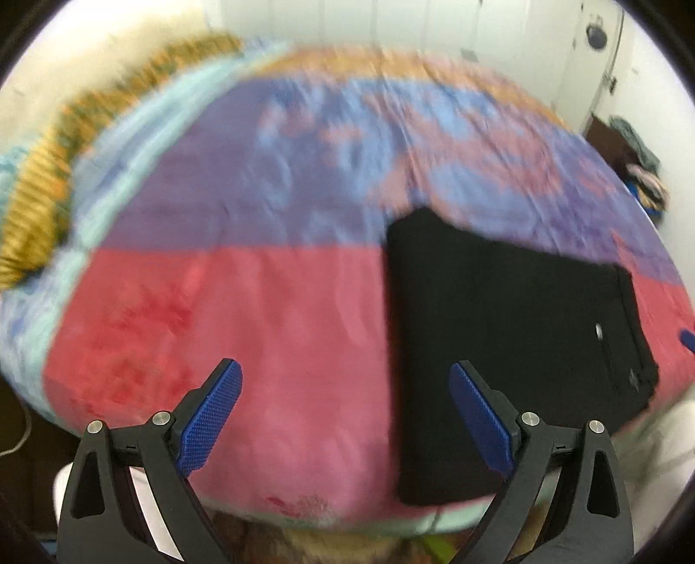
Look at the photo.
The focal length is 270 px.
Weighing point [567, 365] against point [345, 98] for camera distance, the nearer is point [567, 365].
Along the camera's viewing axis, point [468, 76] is 73.1 centimetres out.
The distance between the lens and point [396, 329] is 21.7 centimetres.
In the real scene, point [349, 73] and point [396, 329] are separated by 77.3 centimetres, point to point.
